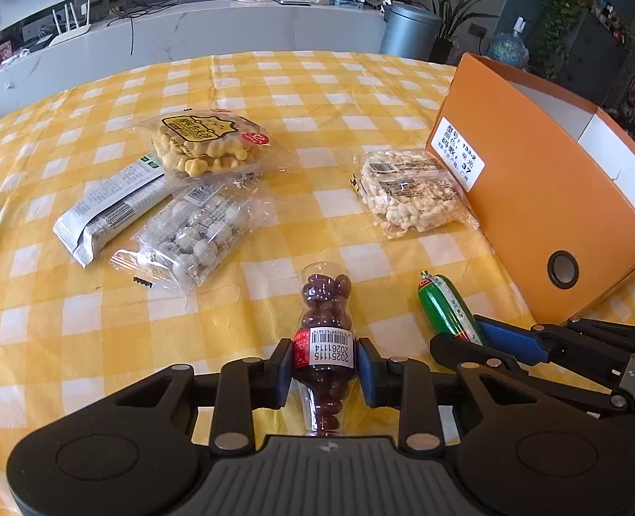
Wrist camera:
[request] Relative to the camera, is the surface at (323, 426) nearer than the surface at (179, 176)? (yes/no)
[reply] yes
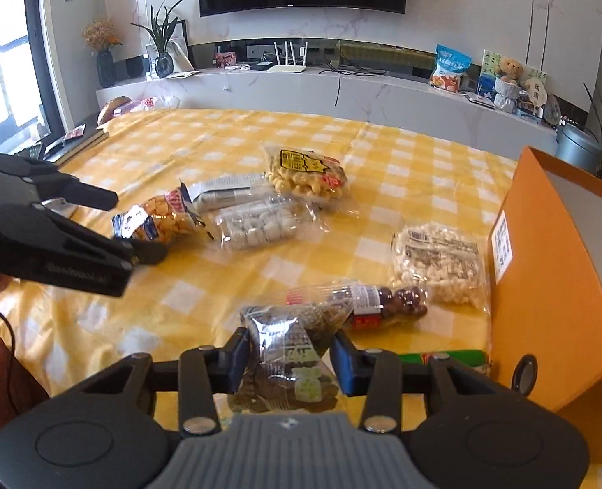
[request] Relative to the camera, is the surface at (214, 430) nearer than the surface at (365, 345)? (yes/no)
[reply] yes
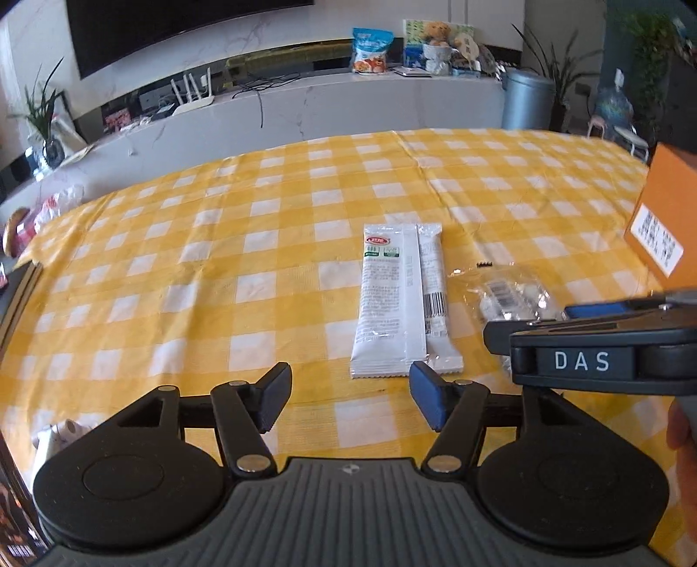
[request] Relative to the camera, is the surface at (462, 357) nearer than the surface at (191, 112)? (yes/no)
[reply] yes
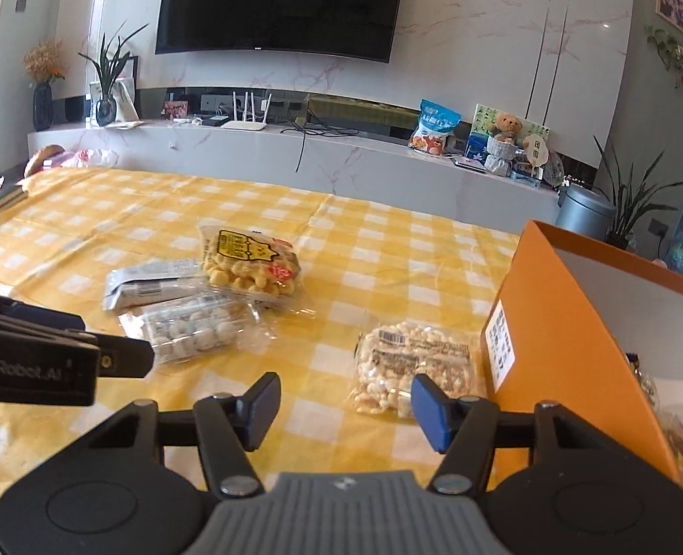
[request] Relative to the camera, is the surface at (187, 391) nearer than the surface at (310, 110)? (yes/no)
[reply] yes
